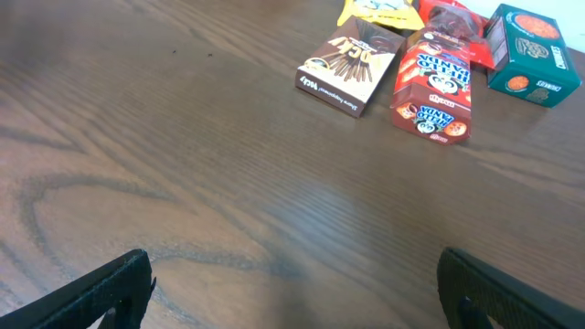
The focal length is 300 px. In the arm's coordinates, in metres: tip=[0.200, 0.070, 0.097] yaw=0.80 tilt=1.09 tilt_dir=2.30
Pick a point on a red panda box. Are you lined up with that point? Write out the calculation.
Red panda box: at (434, 82)
Where the gripper would land if lowered vertically: (266, 327)
Gap right in the image ≈ 0.147 m
Gap up in the image ≈ 0.204 m
Image right, in the arm's axes = (cos(yaw), sin(yaw)) = (cos(0.80), sin(0.80)) = (0.697, 0.717)
Image up, in the arm's axes = (-sin(yaw), cos(yaw)) = (-0.717, 0.697)
Move = gap right · image right + gap up · image up = 0.147 · (0.697, 0.717) + 0.204 · (-0.717, 0.697) = (-0.044, 0.248) m
Target = tip + move = (0.200, 0.070) + (-0.044, 0.248) = (0.156, 0.318) m
Length of the move = √((-0.044)² + 0.248²) = 0.252 m
Lined up (within 0.02 m)? 0.252 ≥ 0.02, so no
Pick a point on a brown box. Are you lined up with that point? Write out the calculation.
Brown box: at (352, 63)
Where the gripper would land if lowered vertically: (266, 327)
Gap right in the image ≈ 0.073 m
Gap up in the image ≈ 0.239 m
Image right, in the arm's axes = (cos(yaw), sin(yaw)) = (cos(0.80), sin(0.80)) = (0.697, 0.717)
Image up, in the arm's axes = (-sin(yaw), cos(yaw)) = (-0.717, 0.697)
Move = gap right · image right + gap up · image up = 0.073 · (0.697, 0.717) + 0.239 · (-0.717, 0.697) = (-0.120, 0.219) m
Target = tip + move = (0.200, 0.070) + (-0.120, 0.219) = (0.080, 0.289) m
Length of the move = √((-0.120)² + 0.219²) = 0.250 m
Lined up (within 0.02 m)? 0.250 ≥ 0.02, so no
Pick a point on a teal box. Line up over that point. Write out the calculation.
Teal box: at (536, 55)
Where the gripper would land if lowered vertically: (266, 327)
Gap right in the image ≈ 0.298 m
Gap up in the image ≈ 0.283 m
Image right, in the arm's axes = (cos(yaw), sin(yaw)) = (cos(0.80), sin(0.80)) = (0.697, 0.717)
Image up, in the arm's axes = (-sin(yaw), cos(yaw)) = (-0.717, 0.697)
Move = gap right · image right + gap up · image up = 0.298 · (0.697, 0.717) + 0.283 · (-0.717, 0.697) = (0.005, 0.411) m
Target = tip + move = (0.200, 0.070) + (0.005, 0.411) = (0.205, 0.481) m
Length of the move = √(0.005² + 0.411²) = 0.411 m
Already lined up (within 0.02 m)? 0.411 ≥ 0.02, so no
